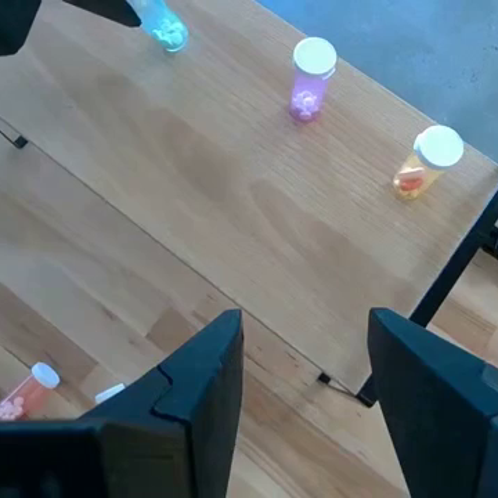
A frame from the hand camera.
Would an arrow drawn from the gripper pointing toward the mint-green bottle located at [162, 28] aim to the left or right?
Left.
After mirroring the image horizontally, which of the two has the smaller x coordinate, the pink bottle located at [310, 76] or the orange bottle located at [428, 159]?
The orange bottle.
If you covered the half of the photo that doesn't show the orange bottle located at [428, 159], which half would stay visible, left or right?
Right.
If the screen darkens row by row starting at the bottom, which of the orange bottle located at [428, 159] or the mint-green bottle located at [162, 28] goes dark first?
The orange bottle.
